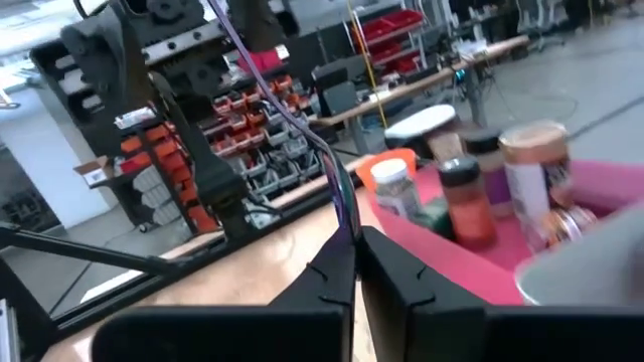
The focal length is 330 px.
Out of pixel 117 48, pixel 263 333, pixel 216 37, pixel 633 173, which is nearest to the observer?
pixel 263 333

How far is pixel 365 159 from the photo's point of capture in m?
0.847

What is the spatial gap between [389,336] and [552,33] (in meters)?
6.686

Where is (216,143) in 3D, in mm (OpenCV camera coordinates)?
(-742, -275, 2255)

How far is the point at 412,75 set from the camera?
2.504m

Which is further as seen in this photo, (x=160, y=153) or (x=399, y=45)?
(x=399, y=45)

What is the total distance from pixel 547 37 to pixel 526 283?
6476mm

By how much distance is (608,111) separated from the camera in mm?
2513

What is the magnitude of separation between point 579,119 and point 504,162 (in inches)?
115.36

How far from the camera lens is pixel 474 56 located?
2.564 meters

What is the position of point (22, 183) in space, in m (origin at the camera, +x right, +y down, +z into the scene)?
(-4.319, 0.011, 4.602)

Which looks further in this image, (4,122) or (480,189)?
(4,122)

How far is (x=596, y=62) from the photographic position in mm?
3745

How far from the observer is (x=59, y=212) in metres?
4.750

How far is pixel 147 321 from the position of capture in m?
0.034

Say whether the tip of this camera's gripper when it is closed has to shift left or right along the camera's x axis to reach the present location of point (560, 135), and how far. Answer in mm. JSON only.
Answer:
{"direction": "right", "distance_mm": 223}

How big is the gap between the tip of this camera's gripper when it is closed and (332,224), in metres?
0.474

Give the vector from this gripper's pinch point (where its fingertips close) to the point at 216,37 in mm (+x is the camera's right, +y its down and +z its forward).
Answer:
(-97, -137, 153)

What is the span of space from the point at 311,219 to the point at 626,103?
313.8cm

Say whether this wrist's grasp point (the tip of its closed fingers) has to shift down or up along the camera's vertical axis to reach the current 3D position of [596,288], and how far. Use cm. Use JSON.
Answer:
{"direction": "down", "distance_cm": 5.9}

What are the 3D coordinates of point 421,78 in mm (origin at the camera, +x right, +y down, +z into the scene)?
(749, -797, 2480)

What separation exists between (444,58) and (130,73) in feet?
9.303

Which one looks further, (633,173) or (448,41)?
(448,41)

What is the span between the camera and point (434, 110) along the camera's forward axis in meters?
2.119

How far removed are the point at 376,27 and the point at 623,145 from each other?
3.332m

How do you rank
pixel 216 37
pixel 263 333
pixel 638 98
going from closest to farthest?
pixel 263 333
pixel 216 37
pixel 638 98

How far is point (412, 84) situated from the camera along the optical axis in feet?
8.010
